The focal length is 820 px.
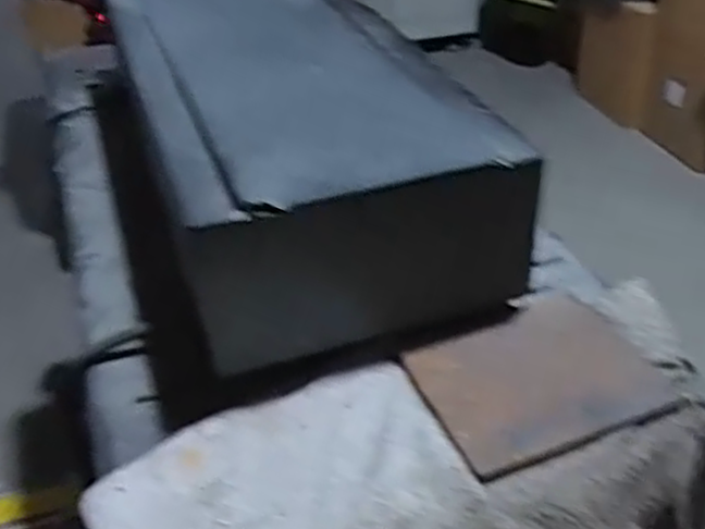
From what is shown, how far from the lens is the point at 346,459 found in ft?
2.239

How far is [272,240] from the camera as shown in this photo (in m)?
0.702

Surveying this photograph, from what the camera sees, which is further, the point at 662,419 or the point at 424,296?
the point at 424,296

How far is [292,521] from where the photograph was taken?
0.644m

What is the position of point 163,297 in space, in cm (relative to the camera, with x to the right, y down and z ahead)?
(-18.4, 3.2, 81.5)

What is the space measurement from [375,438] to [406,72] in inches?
16.24

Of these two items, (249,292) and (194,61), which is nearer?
(249,292)

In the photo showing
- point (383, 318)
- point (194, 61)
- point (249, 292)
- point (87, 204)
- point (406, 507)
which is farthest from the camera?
point (87, 204)

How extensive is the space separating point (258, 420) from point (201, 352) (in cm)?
8.1

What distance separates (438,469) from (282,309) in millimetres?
199

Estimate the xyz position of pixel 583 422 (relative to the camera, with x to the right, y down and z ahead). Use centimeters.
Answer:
(19.5, 13.4, 67.9)

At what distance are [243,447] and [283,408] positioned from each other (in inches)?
2.11

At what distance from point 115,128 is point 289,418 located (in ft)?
1.968

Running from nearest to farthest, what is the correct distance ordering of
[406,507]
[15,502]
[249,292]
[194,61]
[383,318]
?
1. [406,507]
2. [249,292]
3. [383,318]
4. [194,61]
5. [15,502]

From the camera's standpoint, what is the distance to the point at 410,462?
0.674m

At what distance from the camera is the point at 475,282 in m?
0.811

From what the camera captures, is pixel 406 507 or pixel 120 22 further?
pixel 120 22

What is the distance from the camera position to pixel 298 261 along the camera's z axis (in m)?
0.726

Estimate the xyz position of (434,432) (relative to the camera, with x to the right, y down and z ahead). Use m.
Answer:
(0.071, 0.144, 0.697)

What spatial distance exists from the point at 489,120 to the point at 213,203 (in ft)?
0.963

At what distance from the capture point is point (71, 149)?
1.188 meters

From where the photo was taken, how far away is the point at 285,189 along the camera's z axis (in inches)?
28.09

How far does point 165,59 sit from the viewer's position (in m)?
0.961
